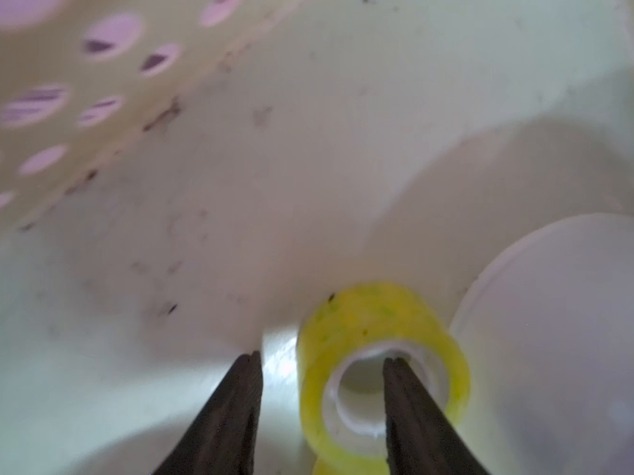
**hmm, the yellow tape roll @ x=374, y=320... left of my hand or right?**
Right

